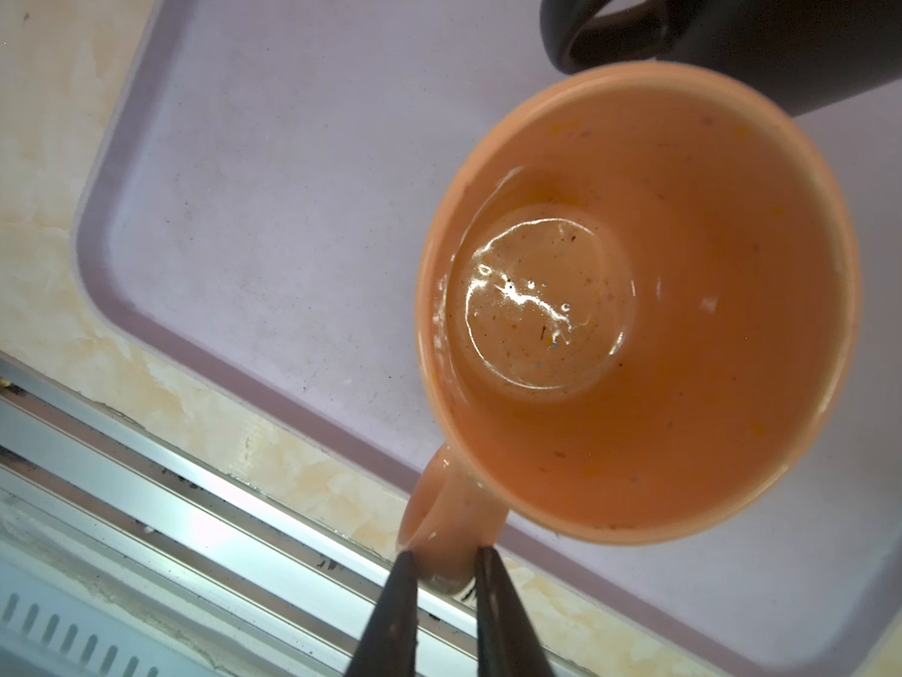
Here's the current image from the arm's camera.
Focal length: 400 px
the shiny peach mug breadth: 88 millimeters
